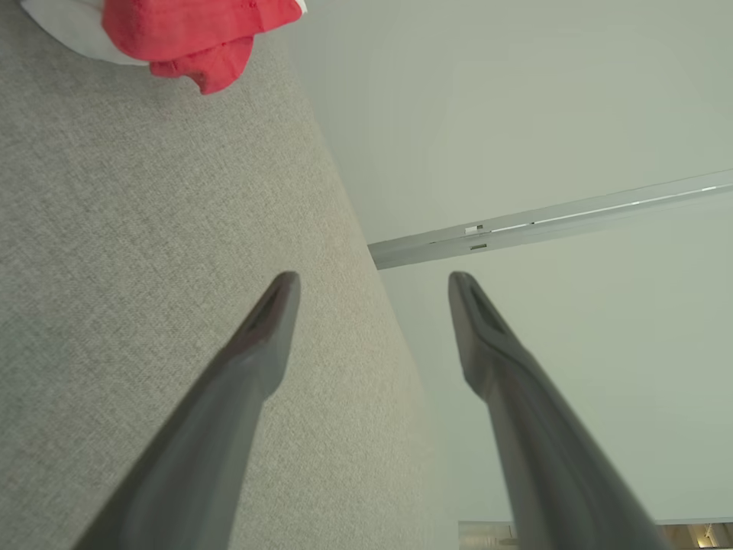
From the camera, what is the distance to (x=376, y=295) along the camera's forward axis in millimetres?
432

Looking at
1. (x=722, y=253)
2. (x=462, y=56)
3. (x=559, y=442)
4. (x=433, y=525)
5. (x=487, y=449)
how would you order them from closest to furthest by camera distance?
(x=559, y=442)
(x=433, y=525)
(x=462, y=56)
(x=722, y=253)
(x=487, y=449)

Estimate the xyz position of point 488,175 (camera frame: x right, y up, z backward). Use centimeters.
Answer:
(23.0, 18.9, -70.1)

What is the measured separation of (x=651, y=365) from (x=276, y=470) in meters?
0.99

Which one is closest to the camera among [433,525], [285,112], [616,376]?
[285,112]

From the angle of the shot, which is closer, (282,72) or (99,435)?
(99,435)

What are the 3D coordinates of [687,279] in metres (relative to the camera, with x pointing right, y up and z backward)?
(0.657, -0.010, -0.751)

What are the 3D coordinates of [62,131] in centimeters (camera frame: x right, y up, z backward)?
(-11.6, 5.5, -13.5)

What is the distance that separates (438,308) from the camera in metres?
0.91

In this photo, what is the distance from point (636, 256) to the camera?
2.456 feet

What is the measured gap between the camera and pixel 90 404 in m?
0.13

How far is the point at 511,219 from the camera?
2.452 ft

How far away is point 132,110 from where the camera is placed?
16.4cm

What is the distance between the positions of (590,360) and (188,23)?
3.401 feet

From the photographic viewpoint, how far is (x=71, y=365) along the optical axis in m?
0.13

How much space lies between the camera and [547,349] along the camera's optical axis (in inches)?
36.04

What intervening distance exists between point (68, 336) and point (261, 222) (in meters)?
0.13

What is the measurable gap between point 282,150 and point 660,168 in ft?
2.25

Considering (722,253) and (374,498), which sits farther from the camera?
(722,253)

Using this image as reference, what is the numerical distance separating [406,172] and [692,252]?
58.5cm

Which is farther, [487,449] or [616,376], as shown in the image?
[487,449]

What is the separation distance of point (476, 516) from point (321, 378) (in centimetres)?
131.6

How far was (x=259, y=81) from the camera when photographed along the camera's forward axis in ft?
0.88
